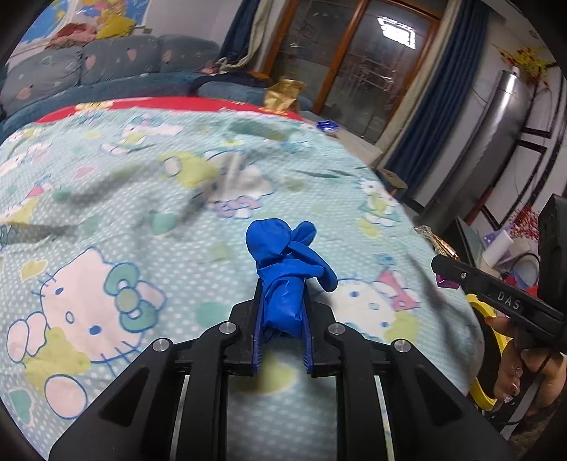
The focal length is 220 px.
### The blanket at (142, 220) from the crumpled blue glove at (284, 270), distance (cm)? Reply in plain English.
The crumpled blue glove at (284, 270) lies at a distance from the blanket at (142, 220) of about 11.2 cm.

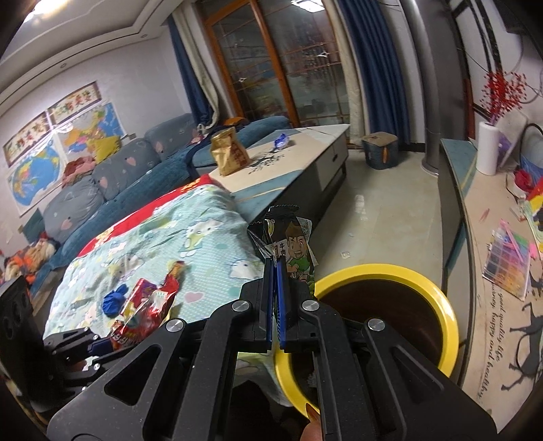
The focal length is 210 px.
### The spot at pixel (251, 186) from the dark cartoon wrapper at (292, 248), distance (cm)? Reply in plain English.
The dark cartoon wrapper at (292, 248) lies at a distance from the spot at pixel (251, 186) of about 84.6 cm.

